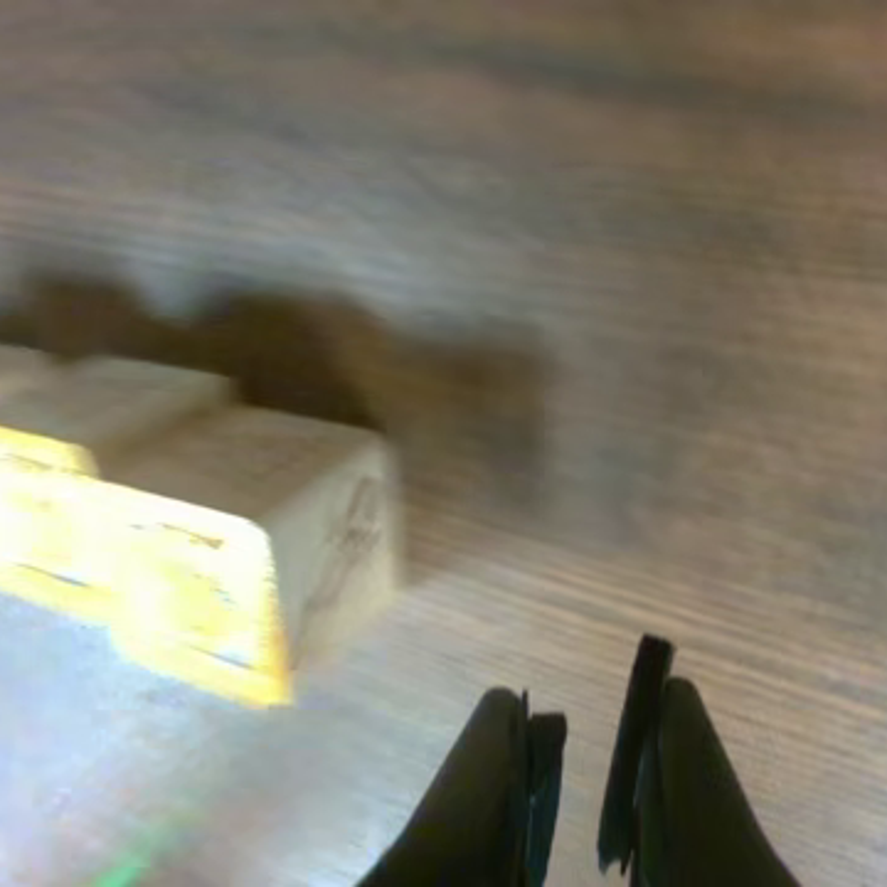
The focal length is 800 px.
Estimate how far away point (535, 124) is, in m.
0.094
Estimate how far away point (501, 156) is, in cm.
9.7
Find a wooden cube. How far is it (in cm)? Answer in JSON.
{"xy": [257, 570], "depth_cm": 10.0}
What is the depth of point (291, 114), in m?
0.108
